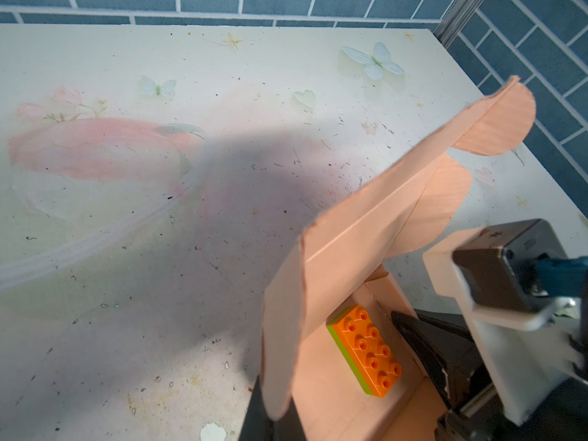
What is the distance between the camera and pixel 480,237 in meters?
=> Around 0.133 m.
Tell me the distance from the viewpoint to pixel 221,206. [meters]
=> Somewhere near 0.256 m.
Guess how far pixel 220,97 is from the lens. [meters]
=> Depth: 0.325 m.
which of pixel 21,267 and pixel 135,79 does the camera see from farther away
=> Pixel 135,79 is more distant.
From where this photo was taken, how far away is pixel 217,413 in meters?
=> I'd say 0.175 m.
